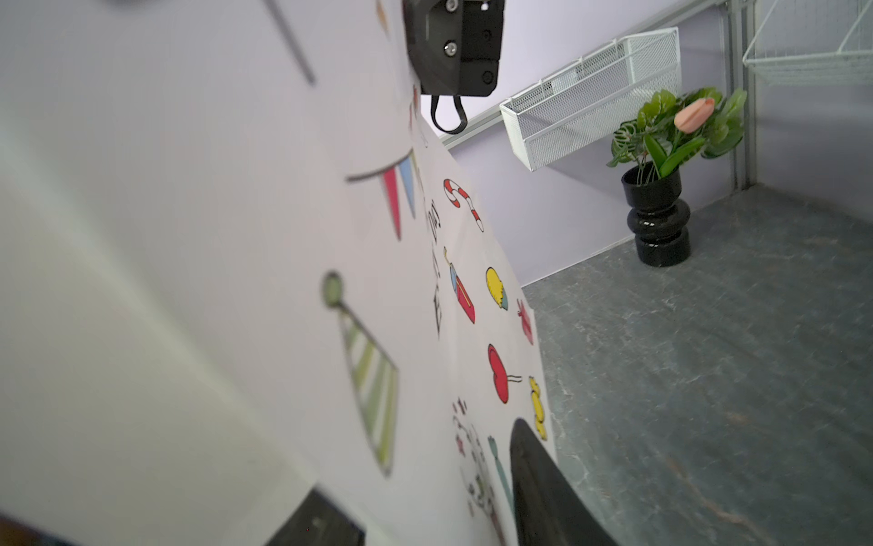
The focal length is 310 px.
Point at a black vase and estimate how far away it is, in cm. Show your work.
Location: (659, 214)
Edge pixels: (654, 180), (665, 266)
Span in the image = √((665 − 654)² + (266 − 180)²) = 87 px
Actual span ≈ 17.2 cm
Depth = focal length × actual span ÷ span in the image = 310 × 17.2 ÷ 87 = 61.3 cm
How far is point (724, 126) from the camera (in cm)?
45.5
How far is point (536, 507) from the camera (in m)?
0.071
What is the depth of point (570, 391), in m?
0.515
